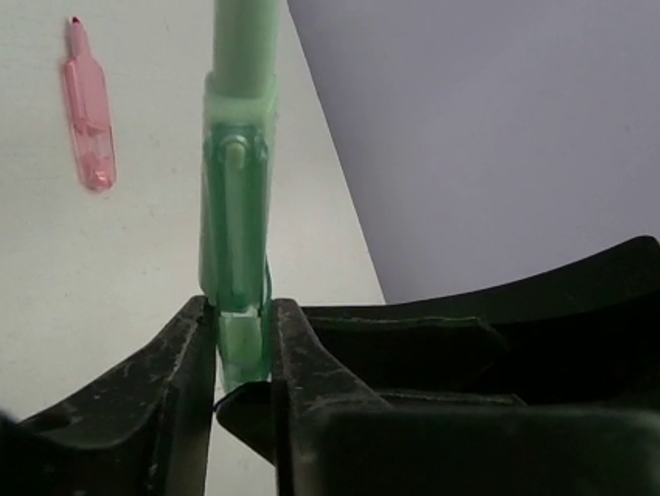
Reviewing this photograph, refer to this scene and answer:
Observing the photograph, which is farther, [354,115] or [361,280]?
[354,115]

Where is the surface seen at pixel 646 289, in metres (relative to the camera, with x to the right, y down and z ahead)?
(0.082, 0.011, 0.167)

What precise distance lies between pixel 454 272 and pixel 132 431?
0.72 m

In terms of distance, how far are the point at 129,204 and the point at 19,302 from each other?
4.37 inches

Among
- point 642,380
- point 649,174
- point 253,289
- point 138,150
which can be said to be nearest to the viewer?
point 253,289

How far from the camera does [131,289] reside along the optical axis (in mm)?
367

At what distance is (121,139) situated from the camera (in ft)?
1.30

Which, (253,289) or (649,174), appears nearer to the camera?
(253,289)

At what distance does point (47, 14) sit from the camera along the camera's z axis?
1.187 feet

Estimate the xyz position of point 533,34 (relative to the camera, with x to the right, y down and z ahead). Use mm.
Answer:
(222, -234, 693)

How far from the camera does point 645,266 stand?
0.17 m

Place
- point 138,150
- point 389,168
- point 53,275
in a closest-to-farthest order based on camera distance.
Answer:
point 53,275 < point 138,150 < point 389,168

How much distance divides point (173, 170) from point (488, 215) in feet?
1.41

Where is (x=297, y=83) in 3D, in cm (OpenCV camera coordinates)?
(-3.7, -18.4, 68.0)

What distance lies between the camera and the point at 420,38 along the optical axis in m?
0.74

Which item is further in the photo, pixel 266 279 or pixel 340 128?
pixel 340 128

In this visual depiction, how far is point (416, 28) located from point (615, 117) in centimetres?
24.0

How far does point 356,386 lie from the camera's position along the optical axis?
9.1 cm

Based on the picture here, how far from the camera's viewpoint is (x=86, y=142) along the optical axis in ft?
1.17

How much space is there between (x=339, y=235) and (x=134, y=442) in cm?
61.2

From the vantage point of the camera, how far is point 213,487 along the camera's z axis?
387mm

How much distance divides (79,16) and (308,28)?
43.6 cm

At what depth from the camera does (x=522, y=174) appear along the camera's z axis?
0.72 m
